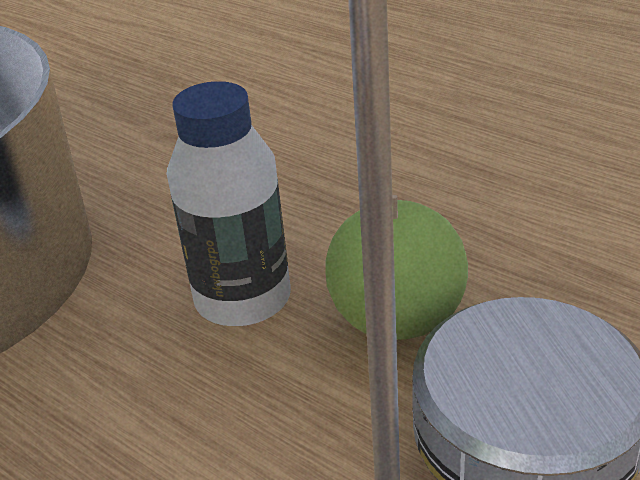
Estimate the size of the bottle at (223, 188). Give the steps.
Actual size ≈ 10.8 cm
Opposite edges: (208, 82), (243, 325)
Apparent size = √((243 − 208)² + (325 − 82)²) = 246 px
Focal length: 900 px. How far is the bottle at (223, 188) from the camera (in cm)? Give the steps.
Distance = focal length × actual size / apparent size = 900 × 10.8 / 246 = 39.5 cm
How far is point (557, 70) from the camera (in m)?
0.566
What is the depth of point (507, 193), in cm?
46.7
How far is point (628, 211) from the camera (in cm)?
44.7
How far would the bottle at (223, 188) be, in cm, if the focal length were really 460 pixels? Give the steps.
Distance = focal length × actual size / apparent size = 460 × 10.8 / 246 = 20.2 cm
